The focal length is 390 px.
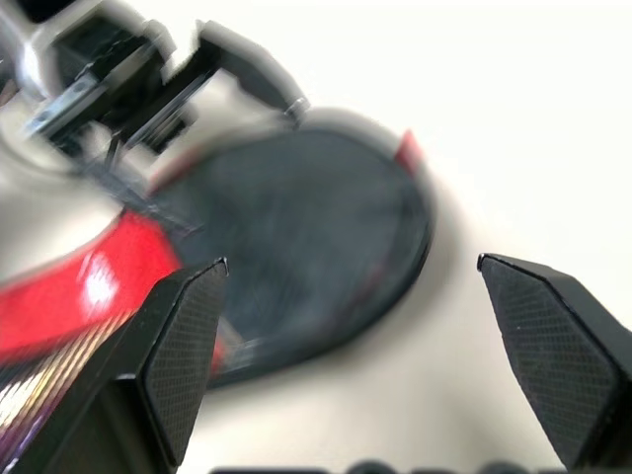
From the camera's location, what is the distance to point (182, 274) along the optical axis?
84mm

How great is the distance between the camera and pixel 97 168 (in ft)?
0.550

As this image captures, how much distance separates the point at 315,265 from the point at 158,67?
0.414 ft

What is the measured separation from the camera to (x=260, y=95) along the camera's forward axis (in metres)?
0.190

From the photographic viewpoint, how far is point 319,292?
204mm

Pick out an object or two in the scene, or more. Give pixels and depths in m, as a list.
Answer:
- fabric (306, 227): 0.230 m

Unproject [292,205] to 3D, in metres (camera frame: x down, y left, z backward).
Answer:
(-0.019, 0.011, -0.242)

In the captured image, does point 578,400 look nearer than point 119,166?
Yes

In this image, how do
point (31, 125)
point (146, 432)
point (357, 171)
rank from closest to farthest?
point (146, 432), point (31, 125), point (357, 171)

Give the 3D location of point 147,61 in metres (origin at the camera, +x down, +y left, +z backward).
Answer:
(-0.081, 0.075, -0.178)

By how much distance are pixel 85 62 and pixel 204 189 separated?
0.104 metres

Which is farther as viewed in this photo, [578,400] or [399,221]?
[399,221]

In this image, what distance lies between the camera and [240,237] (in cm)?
23.2

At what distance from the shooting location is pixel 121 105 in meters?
0.184

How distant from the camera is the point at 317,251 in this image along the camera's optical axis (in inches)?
8.67

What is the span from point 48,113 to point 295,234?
0.132m

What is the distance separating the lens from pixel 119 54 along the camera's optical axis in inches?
6.79
